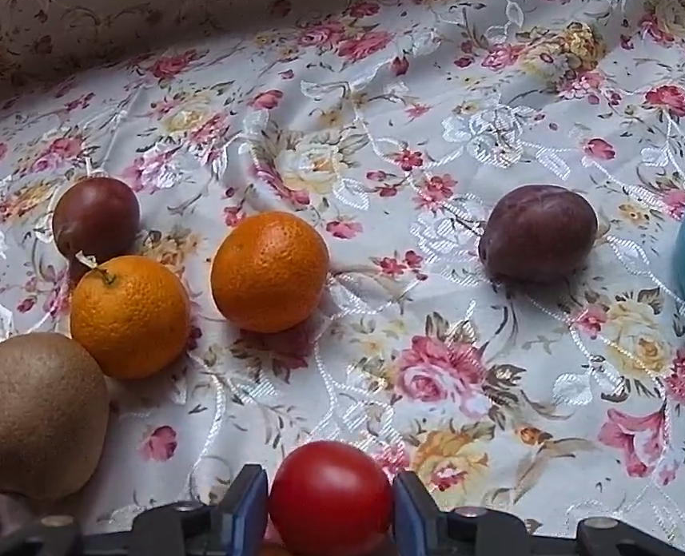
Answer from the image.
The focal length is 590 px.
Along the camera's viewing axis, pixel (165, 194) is 24.5 cm out.
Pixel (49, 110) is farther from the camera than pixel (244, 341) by 9.6 cm.
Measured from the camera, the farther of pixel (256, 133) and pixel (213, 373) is pixel (256, 133).
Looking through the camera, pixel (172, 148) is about 26.1 cm away.
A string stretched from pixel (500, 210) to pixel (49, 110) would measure 25.0 cm.
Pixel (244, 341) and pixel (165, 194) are 8.4 cm apart.
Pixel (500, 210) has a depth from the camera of 19.3 cm.
